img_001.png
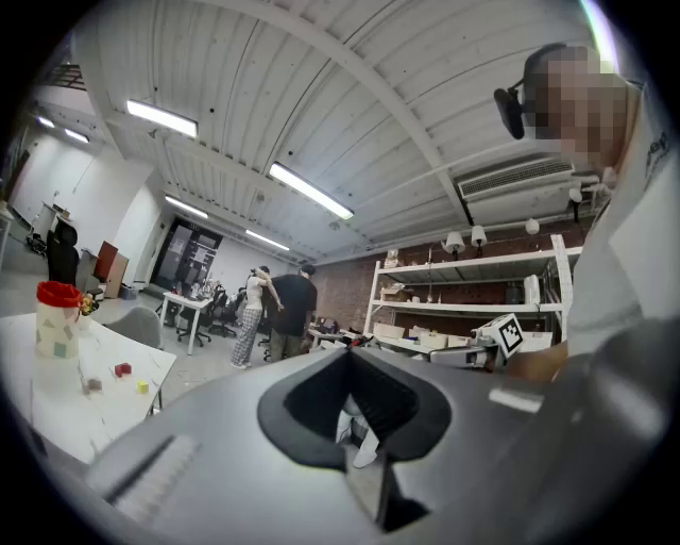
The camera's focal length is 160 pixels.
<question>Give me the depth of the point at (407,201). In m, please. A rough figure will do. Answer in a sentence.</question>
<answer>The point at (407,201) lies at roughly 2.2m from the camera.</answer>
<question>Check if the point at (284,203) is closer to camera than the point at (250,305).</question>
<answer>No</answer>
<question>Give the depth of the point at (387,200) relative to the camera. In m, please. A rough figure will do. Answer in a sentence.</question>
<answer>From the viewpoint of this photo, the point at (387,200) is 2.3m away.</answer>
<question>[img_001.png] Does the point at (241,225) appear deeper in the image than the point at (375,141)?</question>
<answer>Yes</answer>
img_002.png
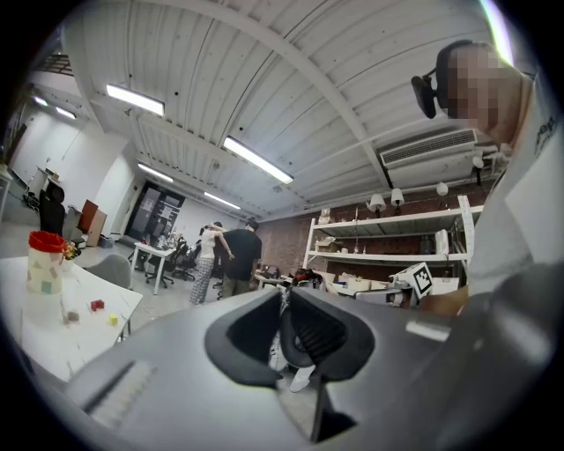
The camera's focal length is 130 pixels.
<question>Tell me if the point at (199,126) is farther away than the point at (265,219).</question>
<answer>No</answer>
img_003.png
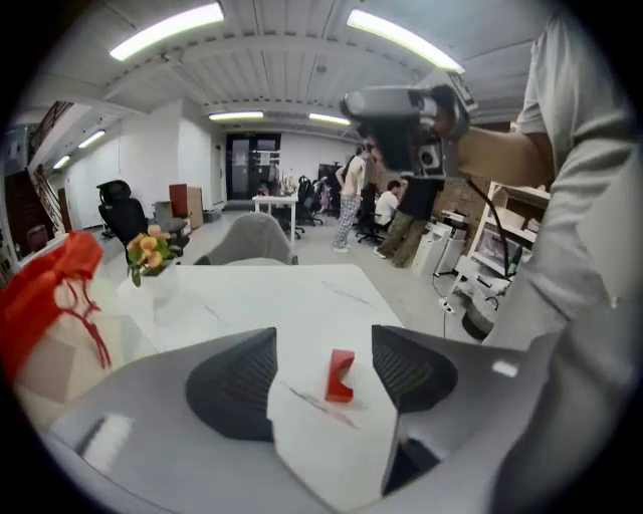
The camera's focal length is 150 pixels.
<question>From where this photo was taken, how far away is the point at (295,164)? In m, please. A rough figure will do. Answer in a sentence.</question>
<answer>Along the camera's viewing axis, the point at (295,164) is 4.6m out.</answer>
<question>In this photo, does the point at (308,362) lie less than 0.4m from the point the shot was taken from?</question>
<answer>Yes</answer>
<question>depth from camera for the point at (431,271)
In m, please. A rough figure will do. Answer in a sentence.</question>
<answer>The estimated depth of the point at (431,271) from the camera is 2.0m.</answer>
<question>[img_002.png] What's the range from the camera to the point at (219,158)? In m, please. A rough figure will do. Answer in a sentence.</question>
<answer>The distance from the camera to the point at (219,158) is 2.3m.</answer>
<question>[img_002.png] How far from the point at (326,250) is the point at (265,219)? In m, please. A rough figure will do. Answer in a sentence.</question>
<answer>The point at (265,219) and the point at (326,250) sit about 3.5m from each other.</answer>
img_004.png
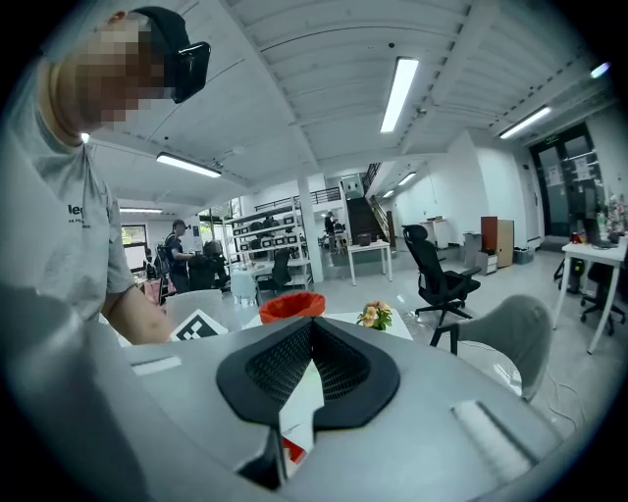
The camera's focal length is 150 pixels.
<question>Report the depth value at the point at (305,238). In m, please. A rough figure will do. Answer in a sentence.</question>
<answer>The scene depth at the point at (305,238) is 3.7m.</answer>
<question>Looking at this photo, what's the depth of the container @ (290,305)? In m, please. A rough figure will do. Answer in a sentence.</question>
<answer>The z-distance from the camera to the container @ (290,305) is 0.5m.</answer>
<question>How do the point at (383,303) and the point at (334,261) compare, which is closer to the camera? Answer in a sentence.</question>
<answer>Of the point at (383,303) and the point at (334,261), the camera is closer to the point at (383,303).</answer>
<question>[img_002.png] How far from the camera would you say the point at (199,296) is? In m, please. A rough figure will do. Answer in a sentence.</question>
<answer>The distance from the camera to the point at (199,296) is 2.0m.</answer>
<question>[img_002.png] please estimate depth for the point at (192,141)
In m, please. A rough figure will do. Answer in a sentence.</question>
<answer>The point at (192,141) has a depth from the camera of 1.9m.</answer>
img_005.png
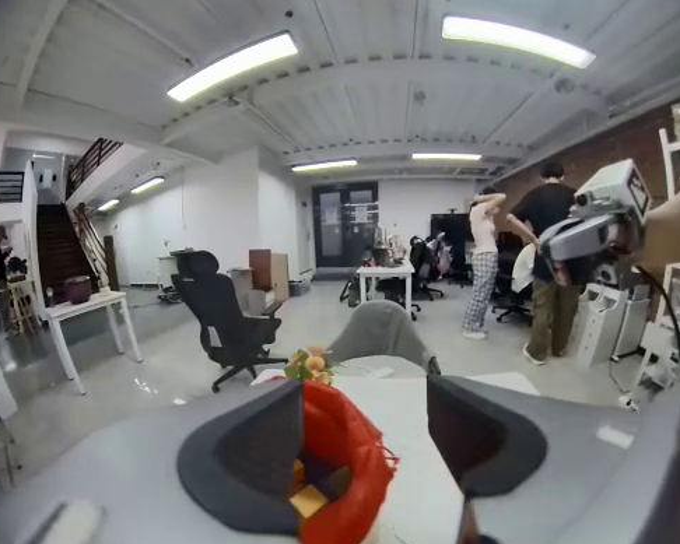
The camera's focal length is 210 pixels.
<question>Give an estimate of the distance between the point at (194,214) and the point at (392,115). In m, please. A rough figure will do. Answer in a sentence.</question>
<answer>Measured point to point, the point at (194,214) and the point at (392,115) are 3.9m apart.</answer>
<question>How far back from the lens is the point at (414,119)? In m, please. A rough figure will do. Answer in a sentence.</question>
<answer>The camera is separated from the point at (414,119) by 2.7m.</answer>
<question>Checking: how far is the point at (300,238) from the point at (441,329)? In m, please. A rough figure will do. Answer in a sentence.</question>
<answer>The real-world distance between the point at (300,238) and the point at (441,329) is approximately 3.8m.</answer>
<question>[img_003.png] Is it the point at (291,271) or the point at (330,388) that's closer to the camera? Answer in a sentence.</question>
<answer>Out of the point at (291,271) and the point at (330,388), closest to the camera is the point at (330,388).</answer>
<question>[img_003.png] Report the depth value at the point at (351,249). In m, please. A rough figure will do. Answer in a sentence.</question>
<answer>Seen from the camera, the point at (351,249) lies at a depth of 2.6m.</answer>
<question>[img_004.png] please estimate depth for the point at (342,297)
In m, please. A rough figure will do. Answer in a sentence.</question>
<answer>The point at (342,297) has a depth from the camera of 2.5m.</answer>
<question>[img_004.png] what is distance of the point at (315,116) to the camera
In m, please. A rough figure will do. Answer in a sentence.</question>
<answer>The distance from the camera to the point at (315,116) is 1.8m.</answer>
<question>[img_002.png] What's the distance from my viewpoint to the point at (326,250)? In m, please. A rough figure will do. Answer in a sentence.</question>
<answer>From where the picture was taken, the point at (326,250) is about 1.8m away.</answer>
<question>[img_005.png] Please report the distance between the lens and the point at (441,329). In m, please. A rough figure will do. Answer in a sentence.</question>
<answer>The scene depth at the point at (441,329) is 2.3m.</answer>
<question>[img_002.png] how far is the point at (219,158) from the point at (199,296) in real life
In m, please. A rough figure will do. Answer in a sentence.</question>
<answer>The 3D distance between the point at (199,296) and the point at (219,158) comes to 2.6m.</answer>
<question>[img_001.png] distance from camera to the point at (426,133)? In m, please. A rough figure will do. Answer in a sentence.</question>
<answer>Relative to the camera, the point at (426,133) sits at a depth of 1.1m.</answer>
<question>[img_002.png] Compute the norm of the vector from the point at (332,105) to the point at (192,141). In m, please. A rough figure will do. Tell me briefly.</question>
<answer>Straight-line distance, the point at (332,105) to the point at (192,141): 2.4m.</answer>
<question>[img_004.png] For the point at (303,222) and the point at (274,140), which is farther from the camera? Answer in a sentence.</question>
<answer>Depth comparison of the point at (303,222) and the point at (274,140): the farther is the point at (303,222).</answer>
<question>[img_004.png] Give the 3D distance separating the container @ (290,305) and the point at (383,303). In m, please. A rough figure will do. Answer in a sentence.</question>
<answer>The container @ (290,305) and the point at (383,303) sit about 0.3m from each other.</answer>
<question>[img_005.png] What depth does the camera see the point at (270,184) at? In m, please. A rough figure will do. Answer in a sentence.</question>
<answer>The camera sees the point at (270,184) at a depth of 3.8m.</answer>
